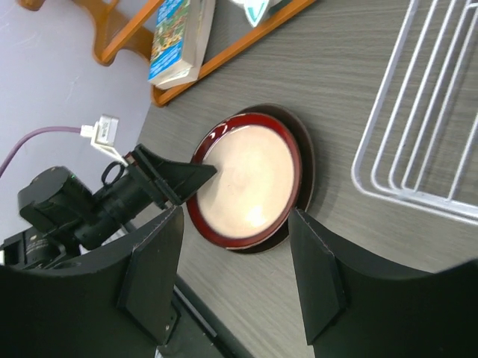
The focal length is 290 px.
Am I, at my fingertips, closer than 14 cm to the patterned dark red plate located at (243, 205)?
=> nope
